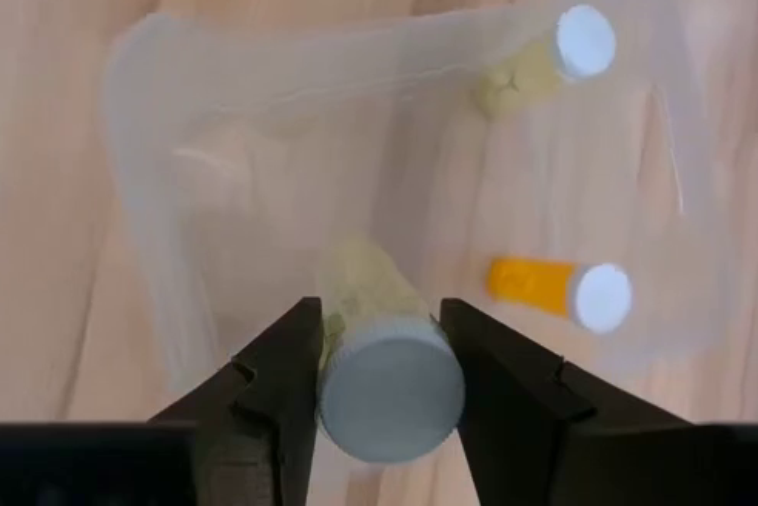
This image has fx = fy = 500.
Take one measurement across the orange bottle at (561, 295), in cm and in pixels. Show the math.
True size ≈ 6.5 cm
Endpoints: (489, 290), (631, 301)
Size in the image = sqrt((631 - 489)^2 + (301 - 290)^2) = 142 px
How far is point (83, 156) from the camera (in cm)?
20.8
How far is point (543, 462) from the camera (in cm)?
6.5
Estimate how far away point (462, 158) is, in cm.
25.5
